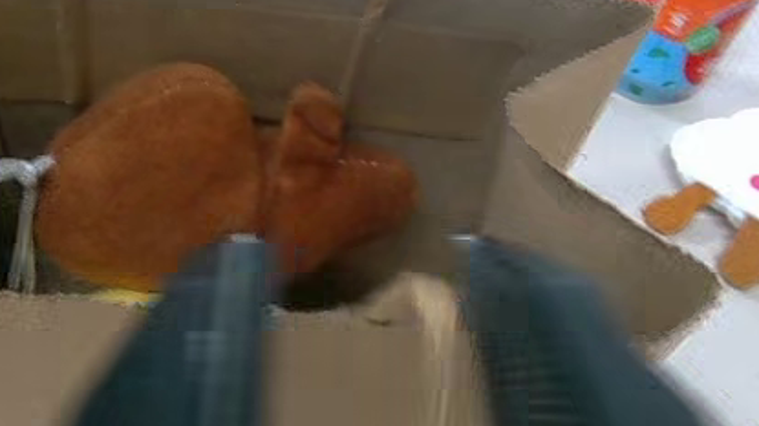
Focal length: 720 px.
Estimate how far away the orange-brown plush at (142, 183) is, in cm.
20.7
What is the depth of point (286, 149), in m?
0.217
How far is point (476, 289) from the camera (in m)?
0.091
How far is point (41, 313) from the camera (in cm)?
11.3
